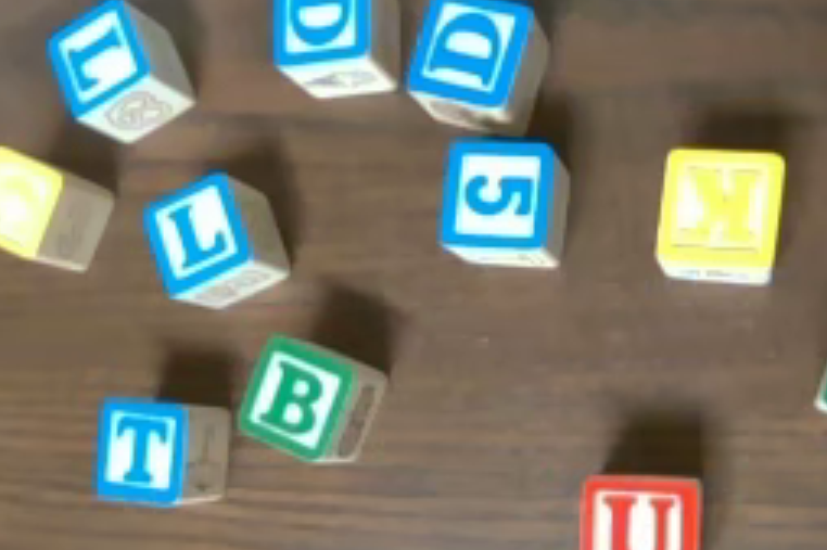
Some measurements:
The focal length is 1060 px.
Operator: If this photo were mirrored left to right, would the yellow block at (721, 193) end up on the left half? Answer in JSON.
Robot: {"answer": "yes"}
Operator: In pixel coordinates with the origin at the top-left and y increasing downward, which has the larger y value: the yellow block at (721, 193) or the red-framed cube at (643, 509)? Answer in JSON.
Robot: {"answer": "the red-framed cube"}
